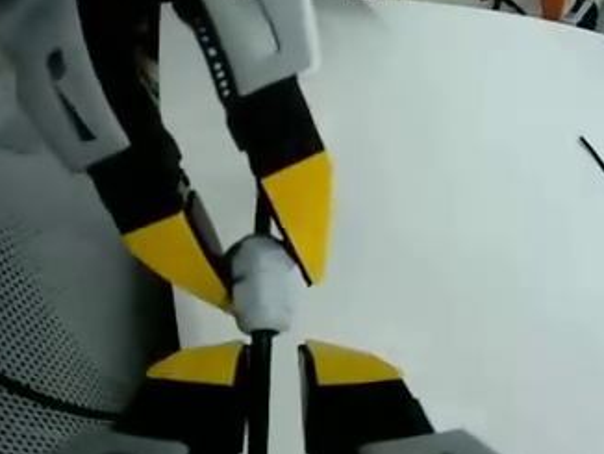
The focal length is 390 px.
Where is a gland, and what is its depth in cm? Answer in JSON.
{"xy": [264, 282], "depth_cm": 11.8}
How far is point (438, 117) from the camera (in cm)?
37.8
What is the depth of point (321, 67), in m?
0.417
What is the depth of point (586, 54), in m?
0.608
